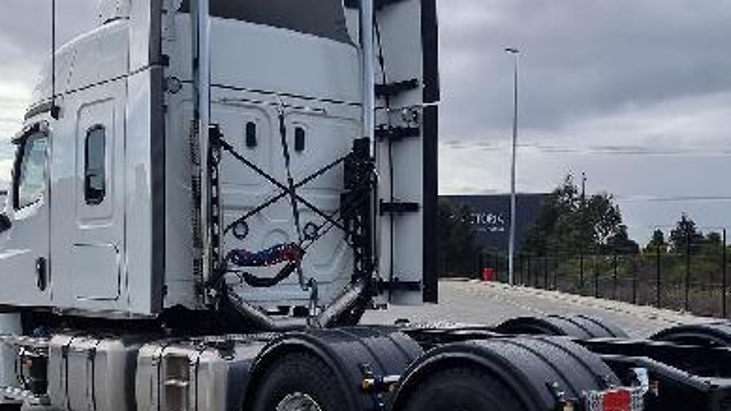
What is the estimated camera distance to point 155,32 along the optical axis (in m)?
7.52

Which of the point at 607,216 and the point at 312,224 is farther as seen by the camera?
the point at 607,216

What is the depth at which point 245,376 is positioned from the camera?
6.78m

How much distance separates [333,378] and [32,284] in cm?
430

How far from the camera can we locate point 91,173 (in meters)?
8.44

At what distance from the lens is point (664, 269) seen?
49841 millimetres

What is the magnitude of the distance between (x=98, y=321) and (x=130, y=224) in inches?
52.4

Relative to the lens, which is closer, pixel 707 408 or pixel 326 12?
pixel 707 408

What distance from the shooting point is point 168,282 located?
7.76 metres

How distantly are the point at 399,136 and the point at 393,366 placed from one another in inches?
126

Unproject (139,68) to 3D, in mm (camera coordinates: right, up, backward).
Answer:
(-1542, 939, -7652)

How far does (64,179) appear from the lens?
880cm

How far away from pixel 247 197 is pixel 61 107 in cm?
194

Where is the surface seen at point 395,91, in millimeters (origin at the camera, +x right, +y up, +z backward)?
(242, 912, -8767)

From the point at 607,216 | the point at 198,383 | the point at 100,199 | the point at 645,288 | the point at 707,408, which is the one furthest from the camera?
the point at 607,216

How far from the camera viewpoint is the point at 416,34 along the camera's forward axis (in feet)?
28.4

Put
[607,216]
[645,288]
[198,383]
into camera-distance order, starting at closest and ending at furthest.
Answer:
[198,383], [645,288], [607,216]

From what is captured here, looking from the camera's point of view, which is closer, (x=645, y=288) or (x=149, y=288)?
(x=149, y=288)

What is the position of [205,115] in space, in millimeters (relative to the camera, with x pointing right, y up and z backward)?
(-1095, 619, -7638)

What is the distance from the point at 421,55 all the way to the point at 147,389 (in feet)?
10.8

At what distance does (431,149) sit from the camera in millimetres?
8636

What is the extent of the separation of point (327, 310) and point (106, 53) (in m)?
2.53

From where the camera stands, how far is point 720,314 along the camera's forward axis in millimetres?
29912
